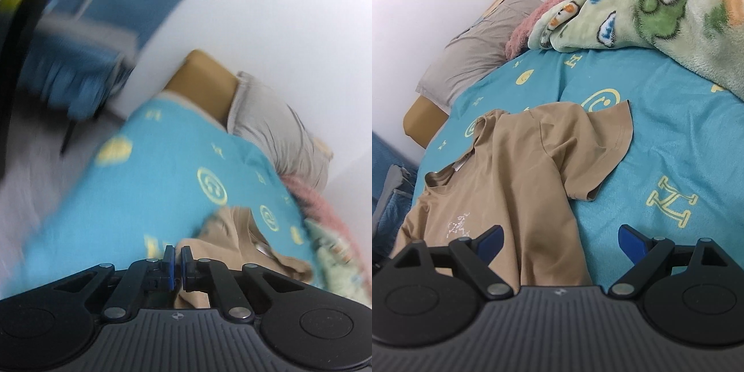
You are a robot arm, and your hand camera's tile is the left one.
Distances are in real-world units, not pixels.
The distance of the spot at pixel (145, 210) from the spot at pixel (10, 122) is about 78 cm.
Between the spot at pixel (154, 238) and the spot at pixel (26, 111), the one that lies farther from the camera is the spot at pixel (26, 111).
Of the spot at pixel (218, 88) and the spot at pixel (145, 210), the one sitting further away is the spot at pixel (218, 88).
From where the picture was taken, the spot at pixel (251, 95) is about 74 cm away.
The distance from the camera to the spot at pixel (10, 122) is 60 cm.
